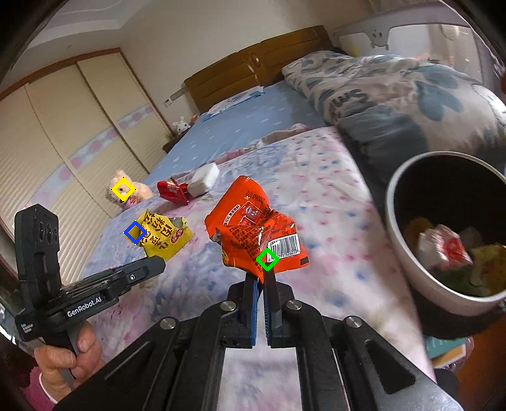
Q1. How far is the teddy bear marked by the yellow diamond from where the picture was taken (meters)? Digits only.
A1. 0.595

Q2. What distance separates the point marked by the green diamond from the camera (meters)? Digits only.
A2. 0.109

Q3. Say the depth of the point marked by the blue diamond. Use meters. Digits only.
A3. 0.179

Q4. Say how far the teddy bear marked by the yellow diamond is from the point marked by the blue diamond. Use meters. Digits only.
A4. 0.565

